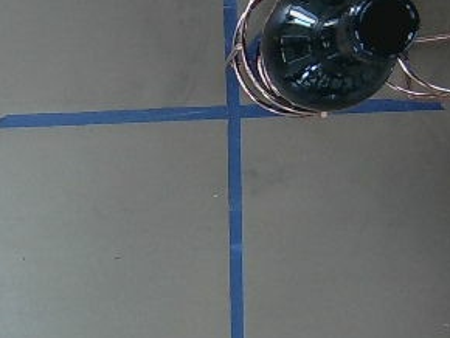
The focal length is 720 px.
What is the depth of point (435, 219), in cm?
54.4
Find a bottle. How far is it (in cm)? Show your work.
Position in the image: (311, 64)
Opposite edges: (278, 4), (387, 76)
Apparent size = √((387 − 278)² + (76 − 4)²) = 131 px
Actual size ≈ 6.9 cm
Depth = focal length × actual size ÷ apparent size = 720 × 6.9 ÷ 131 = 37.9 cm
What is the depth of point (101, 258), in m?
0.56
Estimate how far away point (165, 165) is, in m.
0.55
